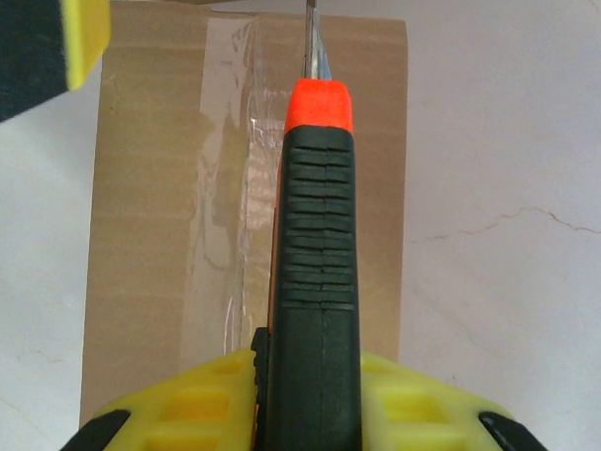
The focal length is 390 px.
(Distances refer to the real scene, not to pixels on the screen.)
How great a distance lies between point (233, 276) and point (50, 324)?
0.251 meters

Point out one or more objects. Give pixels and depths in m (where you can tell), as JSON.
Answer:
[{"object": "metal blade", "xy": [311, 36]}, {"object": "black ribbed plastic utility knife", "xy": [318, 249], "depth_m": 0.065}]

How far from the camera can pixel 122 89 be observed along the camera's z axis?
0.543 feet

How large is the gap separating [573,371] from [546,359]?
0.025 m

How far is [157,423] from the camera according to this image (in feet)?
0.197

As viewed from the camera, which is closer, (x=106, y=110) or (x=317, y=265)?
(x=317, y=265)

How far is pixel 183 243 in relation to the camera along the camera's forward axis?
162 millimetres

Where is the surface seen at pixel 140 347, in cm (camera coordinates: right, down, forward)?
(-6.7, 5.1, 16.0)

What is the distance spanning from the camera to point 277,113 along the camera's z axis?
16.4 centimetres

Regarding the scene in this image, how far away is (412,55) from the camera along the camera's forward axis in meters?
0.335

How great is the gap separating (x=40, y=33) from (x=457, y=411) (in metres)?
0.121

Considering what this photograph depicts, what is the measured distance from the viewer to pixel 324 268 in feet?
0.210

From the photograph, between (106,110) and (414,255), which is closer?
(106,110)

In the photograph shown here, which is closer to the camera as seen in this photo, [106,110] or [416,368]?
[106,110]

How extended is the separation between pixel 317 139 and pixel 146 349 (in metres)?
0.130

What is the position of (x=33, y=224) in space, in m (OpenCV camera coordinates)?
(-0.227, -0.001, 0.325)

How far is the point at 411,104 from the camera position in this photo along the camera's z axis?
333 mm

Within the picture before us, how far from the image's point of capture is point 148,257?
16.2 cm
